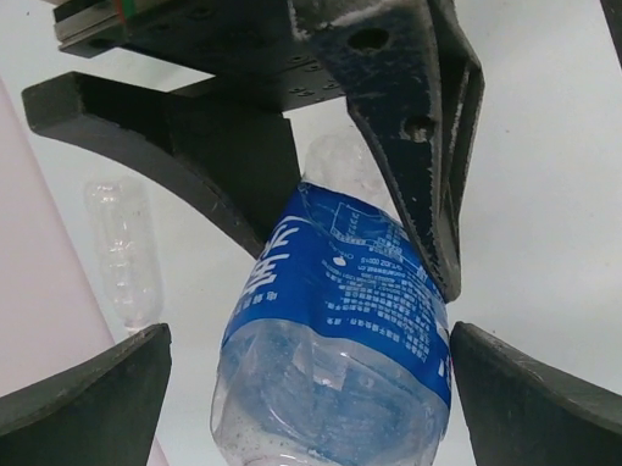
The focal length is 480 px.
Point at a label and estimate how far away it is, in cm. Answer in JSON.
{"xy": [338, 270], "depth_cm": 13.1}
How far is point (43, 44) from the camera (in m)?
0.620
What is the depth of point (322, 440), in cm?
10.0
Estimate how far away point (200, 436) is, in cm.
67.8
